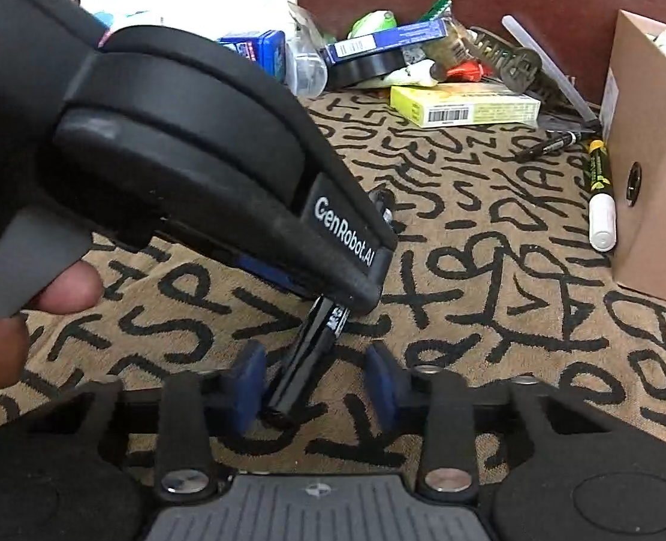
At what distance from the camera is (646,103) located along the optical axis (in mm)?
199

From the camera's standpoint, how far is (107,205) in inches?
3.27

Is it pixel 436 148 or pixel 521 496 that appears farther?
pixel 436 148

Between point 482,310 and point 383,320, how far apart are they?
0.045 meters

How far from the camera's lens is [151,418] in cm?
8.5

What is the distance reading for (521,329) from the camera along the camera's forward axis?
0.181 meters

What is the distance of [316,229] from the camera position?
80 mm

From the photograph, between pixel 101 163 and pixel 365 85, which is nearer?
pixel 101 163

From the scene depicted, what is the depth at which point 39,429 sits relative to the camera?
0.066 meters

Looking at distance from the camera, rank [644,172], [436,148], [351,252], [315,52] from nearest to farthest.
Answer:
[351,252]
[644,172]
[436,148]
[315,52]

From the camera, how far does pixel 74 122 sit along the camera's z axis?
0.171 ft

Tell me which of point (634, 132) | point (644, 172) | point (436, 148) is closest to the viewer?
point (644, 172)

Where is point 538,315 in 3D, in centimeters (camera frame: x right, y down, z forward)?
(9.3, 2.1, 18.7)

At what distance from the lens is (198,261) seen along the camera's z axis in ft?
0.692

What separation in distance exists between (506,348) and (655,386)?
0.250ft

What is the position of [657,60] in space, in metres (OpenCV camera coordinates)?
(0.180, -0.111, 0.178)

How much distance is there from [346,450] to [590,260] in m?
0.174

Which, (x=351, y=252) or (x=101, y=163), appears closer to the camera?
(x=101, y=163)

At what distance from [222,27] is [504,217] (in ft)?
1.609

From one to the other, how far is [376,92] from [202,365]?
32.6cm

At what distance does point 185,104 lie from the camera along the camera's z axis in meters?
0.053

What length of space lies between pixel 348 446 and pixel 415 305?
2.87 inches

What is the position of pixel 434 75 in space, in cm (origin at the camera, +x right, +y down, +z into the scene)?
(8.6, -16.1, 34.1)
